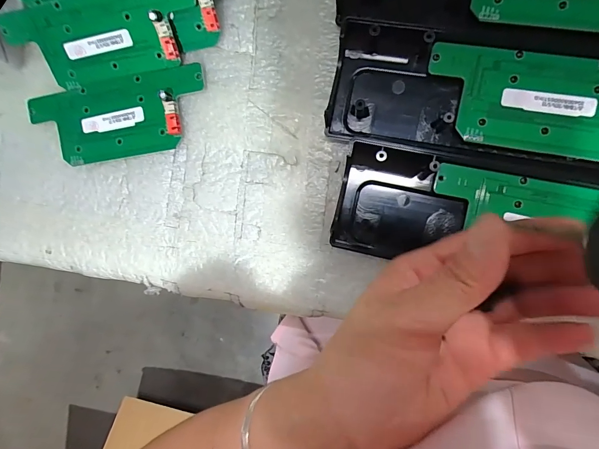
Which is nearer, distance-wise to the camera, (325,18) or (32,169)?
(325,18)

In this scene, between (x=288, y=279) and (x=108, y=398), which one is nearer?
(x=288, y=279)

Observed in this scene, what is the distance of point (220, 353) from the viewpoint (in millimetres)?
1121

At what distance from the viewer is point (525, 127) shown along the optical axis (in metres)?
0.20

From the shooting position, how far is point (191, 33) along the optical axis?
0.766 feet

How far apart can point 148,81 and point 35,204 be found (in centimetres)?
12.8

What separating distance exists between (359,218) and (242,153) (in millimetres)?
91

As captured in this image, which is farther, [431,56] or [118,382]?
[118,382]

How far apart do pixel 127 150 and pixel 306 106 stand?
136mm

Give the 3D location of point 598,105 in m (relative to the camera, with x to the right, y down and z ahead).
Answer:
(0.166, -0.066, 0.193)

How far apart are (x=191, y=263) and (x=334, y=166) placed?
121 mm

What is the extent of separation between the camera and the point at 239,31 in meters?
0.23

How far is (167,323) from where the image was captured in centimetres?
114.1

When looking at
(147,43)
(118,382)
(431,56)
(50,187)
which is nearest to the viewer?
(431,56)

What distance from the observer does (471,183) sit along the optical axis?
206mm

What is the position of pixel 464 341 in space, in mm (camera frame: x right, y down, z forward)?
(79, 56, 167)

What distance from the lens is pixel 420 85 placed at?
0.21 meters

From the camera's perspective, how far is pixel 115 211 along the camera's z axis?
0.833ft

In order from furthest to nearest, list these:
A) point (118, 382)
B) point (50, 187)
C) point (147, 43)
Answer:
point (118, 382), point (50, 187), point (147, 43)

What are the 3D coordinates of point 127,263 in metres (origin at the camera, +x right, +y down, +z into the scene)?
(-0.126, 0.028, 0.254)

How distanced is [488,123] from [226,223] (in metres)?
0.18

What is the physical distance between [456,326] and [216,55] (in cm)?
22.4

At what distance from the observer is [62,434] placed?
128.3 centimetres
